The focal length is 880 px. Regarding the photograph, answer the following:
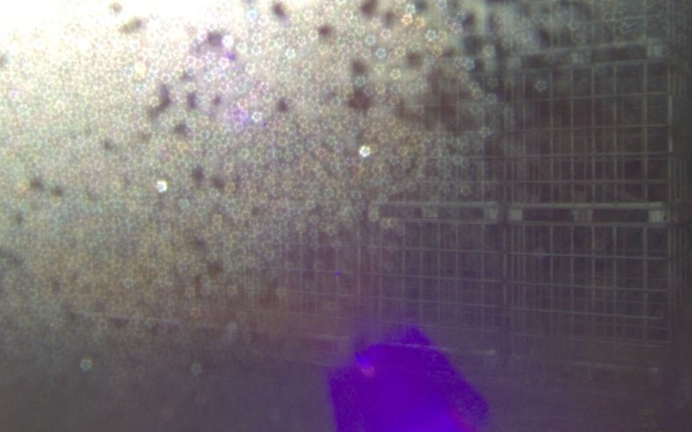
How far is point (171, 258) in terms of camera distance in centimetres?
869

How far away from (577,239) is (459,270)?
3.62ft

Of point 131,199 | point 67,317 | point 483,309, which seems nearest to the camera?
point 483,309

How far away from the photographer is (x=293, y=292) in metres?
7.93

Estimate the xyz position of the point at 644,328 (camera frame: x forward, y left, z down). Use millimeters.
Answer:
(7715, -2511, 908)

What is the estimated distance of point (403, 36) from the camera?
818 cm

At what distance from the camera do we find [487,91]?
8.06 m

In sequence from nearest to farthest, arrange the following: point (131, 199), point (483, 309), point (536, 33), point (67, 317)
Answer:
point (536, 33)
point (483, 309)
point (67, 317)
point (131, 199)

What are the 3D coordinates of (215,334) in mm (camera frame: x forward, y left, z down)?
(8720, 1305, 1121)

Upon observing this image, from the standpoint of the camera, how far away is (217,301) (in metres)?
10.0

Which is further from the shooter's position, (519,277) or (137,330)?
(137,330)

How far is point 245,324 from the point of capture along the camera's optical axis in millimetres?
8417

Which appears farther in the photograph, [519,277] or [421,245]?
[421,245]

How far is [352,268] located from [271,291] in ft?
3.02

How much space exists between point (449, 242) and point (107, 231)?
12.6 feet

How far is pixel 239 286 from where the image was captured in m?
9.90

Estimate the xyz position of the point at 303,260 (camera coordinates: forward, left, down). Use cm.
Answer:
(945, 47, 45)

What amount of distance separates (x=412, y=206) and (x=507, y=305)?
1.08 m

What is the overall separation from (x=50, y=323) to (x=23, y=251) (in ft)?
4.49

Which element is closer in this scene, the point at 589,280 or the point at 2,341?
the point at 589,280

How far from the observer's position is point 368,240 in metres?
9.07

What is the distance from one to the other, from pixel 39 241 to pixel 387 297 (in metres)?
4.01

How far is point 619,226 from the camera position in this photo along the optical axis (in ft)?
26.3
